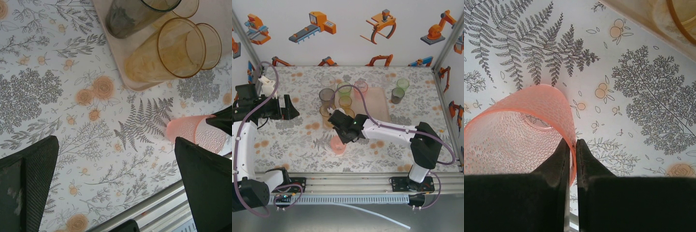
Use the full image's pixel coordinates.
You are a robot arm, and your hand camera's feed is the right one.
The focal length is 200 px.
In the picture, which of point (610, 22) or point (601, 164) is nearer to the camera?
point (601, 164)

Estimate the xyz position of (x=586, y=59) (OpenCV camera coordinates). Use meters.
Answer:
(0.007, -0.055, 0.196)

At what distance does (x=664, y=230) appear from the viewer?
0.03 meters

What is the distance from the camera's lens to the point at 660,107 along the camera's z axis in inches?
8.34

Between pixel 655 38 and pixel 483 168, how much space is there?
0.18m

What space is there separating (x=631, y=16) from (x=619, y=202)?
0.18m

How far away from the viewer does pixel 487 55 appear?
19.8 cm

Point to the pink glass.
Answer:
(512, 136)

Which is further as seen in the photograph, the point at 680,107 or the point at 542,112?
the point at 680,107

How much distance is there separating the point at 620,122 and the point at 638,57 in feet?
0.23

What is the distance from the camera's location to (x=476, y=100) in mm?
217

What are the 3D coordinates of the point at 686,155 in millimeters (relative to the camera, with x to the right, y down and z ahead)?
(124, 46, 234)

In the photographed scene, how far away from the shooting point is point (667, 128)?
0.22 m

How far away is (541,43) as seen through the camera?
19.1cm

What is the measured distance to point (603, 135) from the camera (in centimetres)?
22.8

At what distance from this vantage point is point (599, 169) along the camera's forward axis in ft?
0.29

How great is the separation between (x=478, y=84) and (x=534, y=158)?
102mm

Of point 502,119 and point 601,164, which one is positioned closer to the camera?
point 601,164
